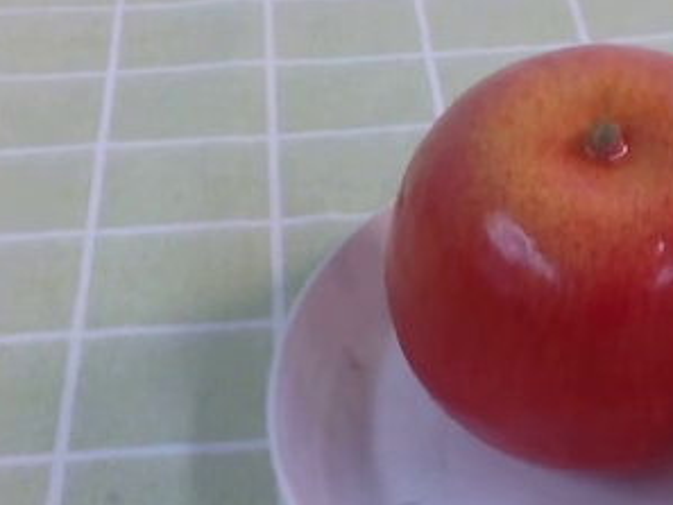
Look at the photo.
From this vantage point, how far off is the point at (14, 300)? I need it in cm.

Maybe 33.8 cm.

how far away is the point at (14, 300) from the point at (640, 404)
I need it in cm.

About 16.6 cm apart.

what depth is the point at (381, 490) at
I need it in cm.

About 27.8 cm from the camera.

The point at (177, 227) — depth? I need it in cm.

I'd say 35.9 cm.

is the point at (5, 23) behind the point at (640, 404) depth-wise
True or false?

True

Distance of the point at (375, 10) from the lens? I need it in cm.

Maybe 44.5 cm.

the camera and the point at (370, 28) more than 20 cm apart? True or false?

True

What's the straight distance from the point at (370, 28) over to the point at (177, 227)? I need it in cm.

11.3 cm or so.

